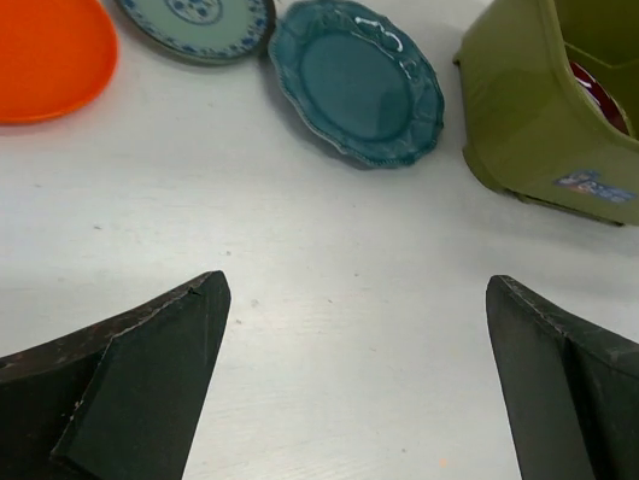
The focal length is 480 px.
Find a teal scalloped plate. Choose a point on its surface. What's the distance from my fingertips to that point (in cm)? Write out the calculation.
Where the fingertips would meet: pixel (354, 284), depth ≈ 14.9 cm
Teal scalloped plate: pixel (358, 81), depth ≈ 50.9 cm
Forward = object depth - fingertip depth = 50.9 - 14.9 = 36.0 cm
Right of the fingertips ≈ -0.9 cm
Down from the fingertips ≈ -17.8 cm
Straight-line distance = √(forward² + right² + down²) = √(36.0² + (-0.9)² + (-17.8)²) = 40.2 cm
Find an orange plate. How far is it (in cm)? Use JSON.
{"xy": [56, 34], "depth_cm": 36.5}
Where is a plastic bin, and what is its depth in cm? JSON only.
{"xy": [543, 145], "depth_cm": 47.1}
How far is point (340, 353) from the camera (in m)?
0.398
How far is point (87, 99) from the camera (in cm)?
35.1
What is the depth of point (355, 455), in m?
0.374
